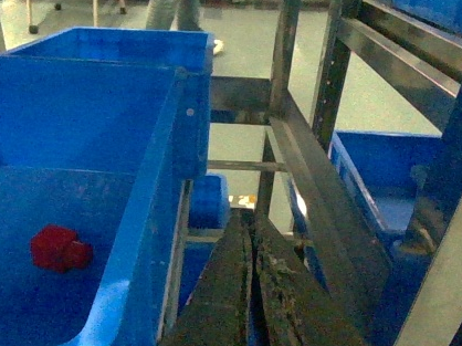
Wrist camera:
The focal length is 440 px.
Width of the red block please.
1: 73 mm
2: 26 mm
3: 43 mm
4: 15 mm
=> 3
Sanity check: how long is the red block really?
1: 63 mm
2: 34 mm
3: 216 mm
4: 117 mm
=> 1
